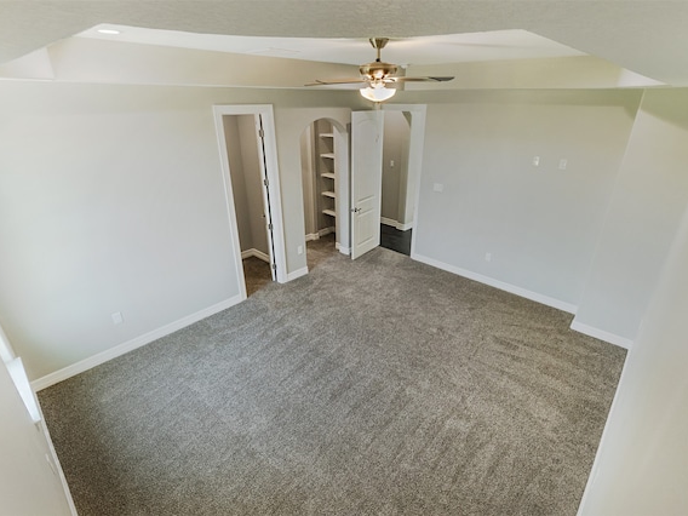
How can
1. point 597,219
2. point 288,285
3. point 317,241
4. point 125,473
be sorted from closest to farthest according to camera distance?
point 125,473 < point 597,219 < point 288,285 < point 317,241

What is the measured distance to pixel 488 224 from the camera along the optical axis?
15.4ft

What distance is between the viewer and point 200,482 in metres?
2.46

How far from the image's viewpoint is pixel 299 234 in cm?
504

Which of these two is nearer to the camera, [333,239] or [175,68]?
[175,68]

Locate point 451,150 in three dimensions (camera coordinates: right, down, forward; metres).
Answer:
(1.45, -1.45, 4.73)

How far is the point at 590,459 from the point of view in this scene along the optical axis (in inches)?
99.4

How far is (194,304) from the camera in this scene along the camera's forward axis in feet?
13.7

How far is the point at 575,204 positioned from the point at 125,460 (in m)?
4.86

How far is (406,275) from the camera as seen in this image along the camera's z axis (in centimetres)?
522

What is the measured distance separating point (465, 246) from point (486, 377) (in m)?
2.17

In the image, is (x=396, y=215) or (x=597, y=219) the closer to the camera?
(x=597, y=219)

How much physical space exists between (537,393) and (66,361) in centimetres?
436

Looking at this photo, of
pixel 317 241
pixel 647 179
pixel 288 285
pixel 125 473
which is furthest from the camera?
pixel 317 241

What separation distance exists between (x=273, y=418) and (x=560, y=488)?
214 centimetres

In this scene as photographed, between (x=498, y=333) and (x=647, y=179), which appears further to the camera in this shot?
(x=498, y=333)

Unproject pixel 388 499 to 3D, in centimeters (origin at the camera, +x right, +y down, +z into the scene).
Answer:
(29, 159, 232)

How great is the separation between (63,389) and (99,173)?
197cm

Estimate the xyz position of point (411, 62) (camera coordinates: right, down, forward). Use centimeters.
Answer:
(72, -209, 376)

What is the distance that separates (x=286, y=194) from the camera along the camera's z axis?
15.4 ft

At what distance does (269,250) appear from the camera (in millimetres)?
5071

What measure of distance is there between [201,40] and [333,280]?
334 cm

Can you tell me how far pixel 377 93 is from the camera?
2682 mm
